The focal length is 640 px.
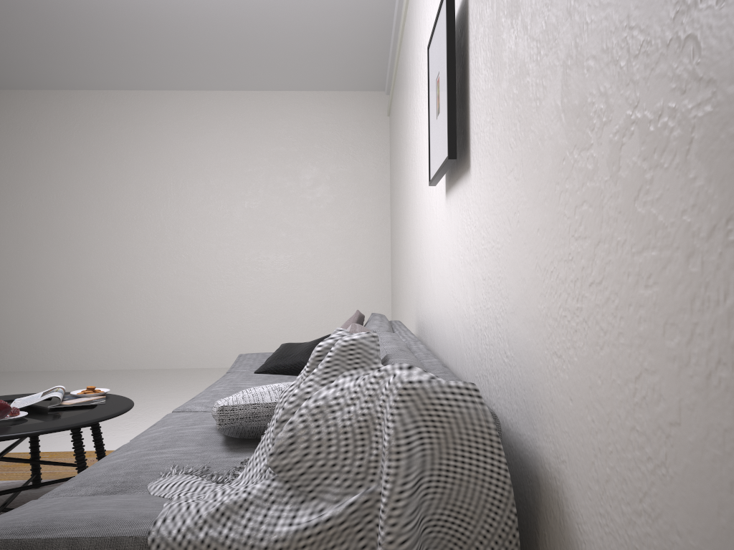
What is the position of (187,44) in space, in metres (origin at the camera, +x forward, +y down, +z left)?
(5.93, -2.17, 1.92)

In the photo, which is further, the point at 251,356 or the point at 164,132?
the point at 164,132

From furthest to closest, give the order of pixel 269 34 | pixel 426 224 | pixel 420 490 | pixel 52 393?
pixel 269 34 > pixel 426 224 > pixel 52 393 > pixel 420 490

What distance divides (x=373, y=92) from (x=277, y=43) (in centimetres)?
174

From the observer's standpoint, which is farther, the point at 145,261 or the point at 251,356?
the point at 145,261

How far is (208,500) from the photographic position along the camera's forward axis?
1.30 meters

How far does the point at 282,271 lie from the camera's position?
738cm

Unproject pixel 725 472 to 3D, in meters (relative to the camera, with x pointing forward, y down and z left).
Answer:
(0.62, 0.19, -0.32)

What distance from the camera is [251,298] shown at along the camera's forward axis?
7.36 meters

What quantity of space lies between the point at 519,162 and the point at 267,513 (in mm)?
894

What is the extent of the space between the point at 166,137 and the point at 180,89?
574 millimetres

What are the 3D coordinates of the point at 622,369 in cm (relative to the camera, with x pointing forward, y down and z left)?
(86, 13, -31)

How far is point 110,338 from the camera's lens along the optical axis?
728cm

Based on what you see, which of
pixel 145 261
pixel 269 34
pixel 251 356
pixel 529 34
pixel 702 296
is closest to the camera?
pixel 702 296

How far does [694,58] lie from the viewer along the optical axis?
664mm

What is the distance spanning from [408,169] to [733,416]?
4069 mm

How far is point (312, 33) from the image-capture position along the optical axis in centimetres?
571

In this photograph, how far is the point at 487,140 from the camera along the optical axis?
69.0 inches

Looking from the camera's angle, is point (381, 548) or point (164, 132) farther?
point (164, 132)

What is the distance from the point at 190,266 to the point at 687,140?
715 cm

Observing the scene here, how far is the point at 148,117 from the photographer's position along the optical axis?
7.32 meters

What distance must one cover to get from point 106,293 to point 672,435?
7479mm

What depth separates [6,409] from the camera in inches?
96.1
